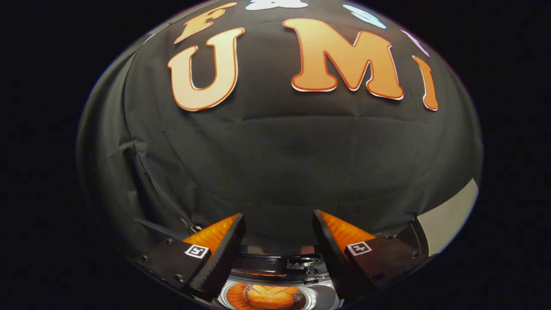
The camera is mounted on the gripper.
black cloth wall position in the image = (275, 163)
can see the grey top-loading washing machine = nope
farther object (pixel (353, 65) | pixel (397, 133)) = pixel (397, 133)
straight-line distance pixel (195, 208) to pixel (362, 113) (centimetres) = 92.1
